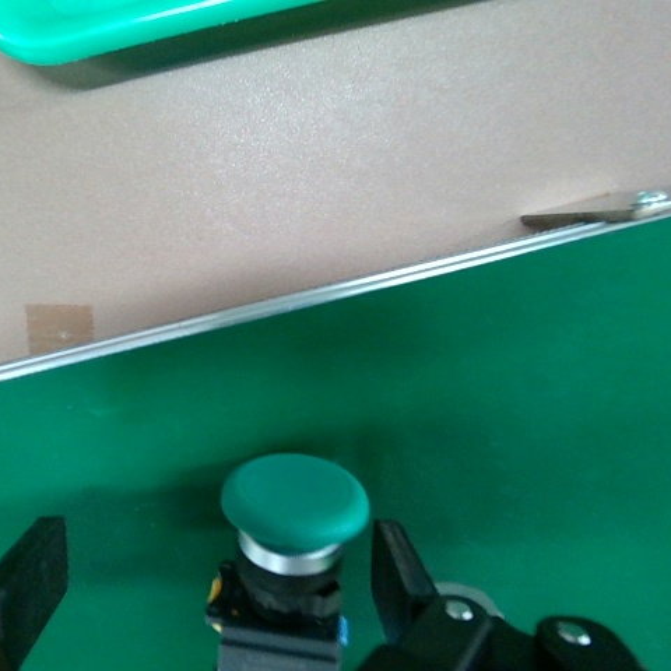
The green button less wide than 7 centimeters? yes
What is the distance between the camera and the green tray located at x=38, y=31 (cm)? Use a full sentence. In camera coordinates, the green tray located at x=38, y=31 has a depth of 18.3 centimeters.
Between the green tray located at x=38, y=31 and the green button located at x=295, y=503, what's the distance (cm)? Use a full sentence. The real-world distance between the green tray located at x=38, y=31 and the green button located at x=295, y=503 is approximately 17.6 centimeters.
